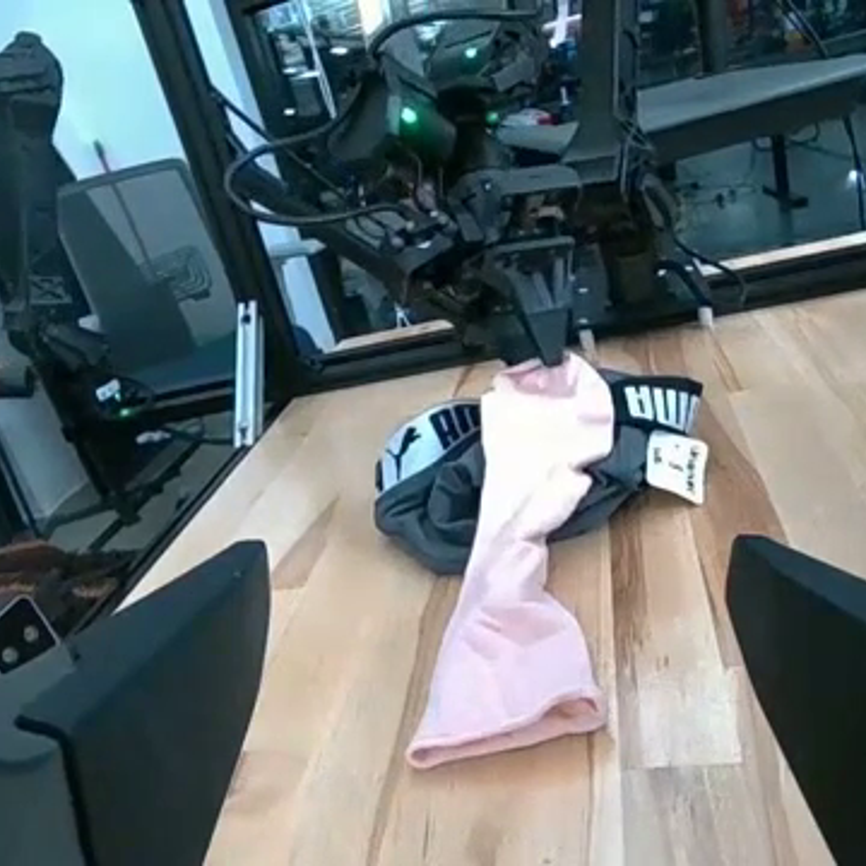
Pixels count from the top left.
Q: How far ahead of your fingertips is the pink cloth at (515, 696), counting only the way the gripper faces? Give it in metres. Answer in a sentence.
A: The approach depth from the fingertips to the pink cloth at (515, 696) is about 0.173 m.
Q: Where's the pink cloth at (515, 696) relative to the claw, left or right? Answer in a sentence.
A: Relative to my fingers, the pink cloth at (515, 696) is on my right.
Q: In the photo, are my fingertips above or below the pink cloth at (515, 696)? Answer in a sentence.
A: The fingertips appear above the pink cloth at (515, 696) in the photo.
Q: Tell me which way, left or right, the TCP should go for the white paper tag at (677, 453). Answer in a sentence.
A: To reach the white paper tag at (677, 453), the hand has to go right.
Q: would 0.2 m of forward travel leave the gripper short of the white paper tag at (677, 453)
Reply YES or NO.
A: YES.
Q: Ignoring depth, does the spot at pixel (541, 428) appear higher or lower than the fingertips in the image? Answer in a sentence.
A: In the image, the spot at pixel (541, 428) appears higher than the fingertips.
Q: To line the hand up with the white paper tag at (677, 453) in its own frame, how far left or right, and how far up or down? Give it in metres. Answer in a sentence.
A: The in-plane displacement from the gripper axis to the white paper tag at (677, 453) amounts to 0.131 m right and 0.115 m down.
